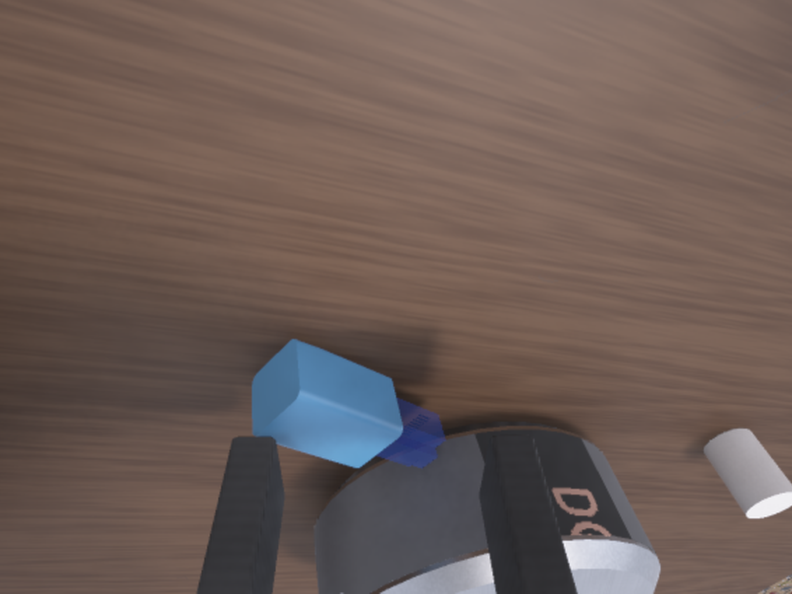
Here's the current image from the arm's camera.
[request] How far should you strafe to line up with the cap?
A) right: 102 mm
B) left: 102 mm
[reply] A)
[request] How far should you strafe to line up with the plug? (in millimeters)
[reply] Left: 8 mm.
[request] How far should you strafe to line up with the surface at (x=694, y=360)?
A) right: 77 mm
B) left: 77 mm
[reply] A)
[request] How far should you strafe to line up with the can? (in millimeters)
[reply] Right: 13 mm.
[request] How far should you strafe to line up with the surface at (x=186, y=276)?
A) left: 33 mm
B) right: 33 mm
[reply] A)
